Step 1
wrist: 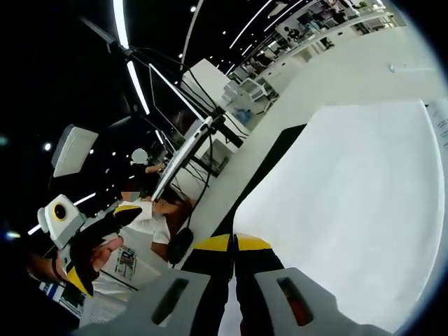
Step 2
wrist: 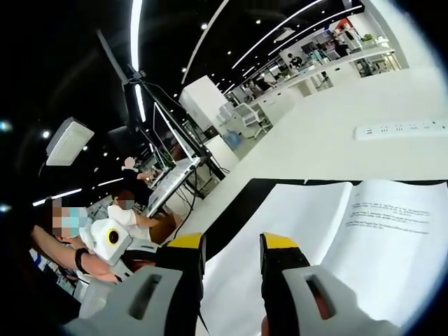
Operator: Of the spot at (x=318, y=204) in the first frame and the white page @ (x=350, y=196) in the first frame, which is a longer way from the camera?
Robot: spot at (x=318, y=204) in the first frame
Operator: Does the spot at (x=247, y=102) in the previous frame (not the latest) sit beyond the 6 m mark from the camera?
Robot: no
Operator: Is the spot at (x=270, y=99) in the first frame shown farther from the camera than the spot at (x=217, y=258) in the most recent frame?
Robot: yes
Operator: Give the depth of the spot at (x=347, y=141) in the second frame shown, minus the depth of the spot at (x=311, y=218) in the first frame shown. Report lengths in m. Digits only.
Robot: 0.12
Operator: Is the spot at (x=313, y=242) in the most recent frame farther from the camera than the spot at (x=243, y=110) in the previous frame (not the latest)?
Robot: no
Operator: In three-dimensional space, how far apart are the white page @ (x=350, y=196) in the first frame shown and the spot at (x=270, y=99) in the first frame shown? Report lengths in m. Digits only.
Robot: 3.22
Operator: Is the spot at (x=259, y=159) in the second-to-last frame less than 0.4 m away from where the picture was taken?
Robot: yes
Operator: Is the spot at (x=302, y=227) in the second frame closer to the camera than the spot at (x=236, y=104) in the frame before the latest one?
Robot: yes
